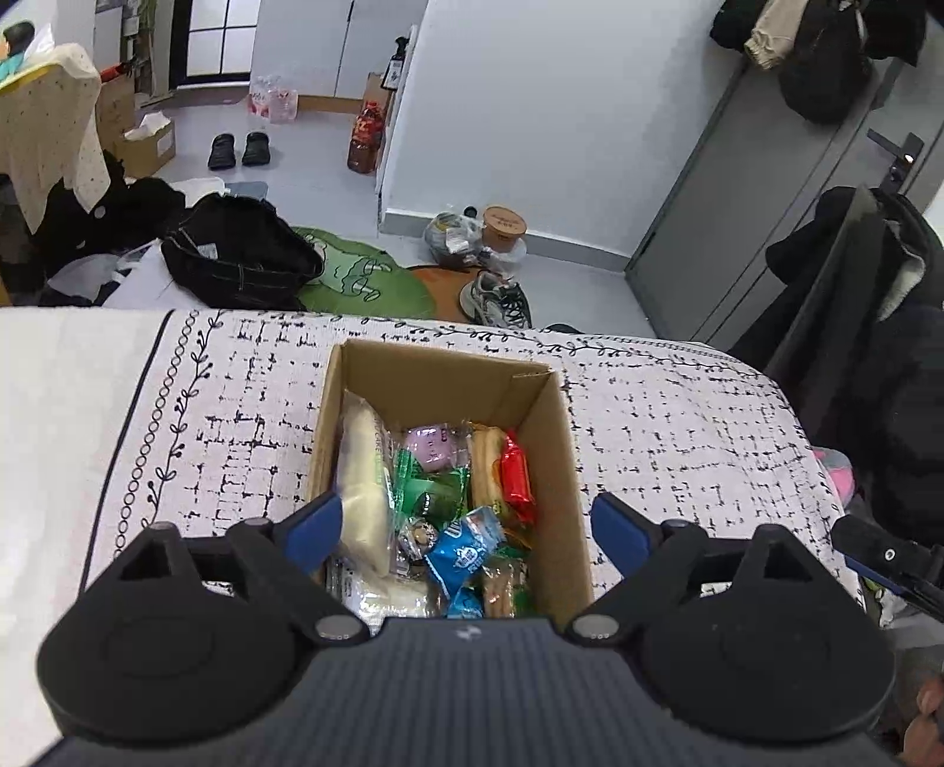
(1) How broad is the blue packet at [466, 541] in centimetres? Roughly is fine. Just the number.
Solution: 3
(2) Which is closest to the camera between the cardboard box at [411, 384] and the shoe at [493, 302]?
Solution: cardboard box
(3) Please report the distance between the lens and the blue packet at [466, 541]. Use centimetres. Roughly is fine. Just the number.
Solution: 25
